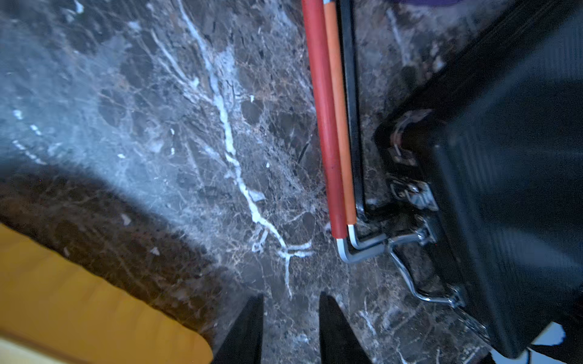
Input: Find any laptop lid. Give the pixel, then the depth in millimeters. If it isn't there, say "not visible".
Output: not visible
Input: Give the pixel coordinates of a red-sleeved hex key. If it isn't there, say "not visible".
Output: (324, 126)
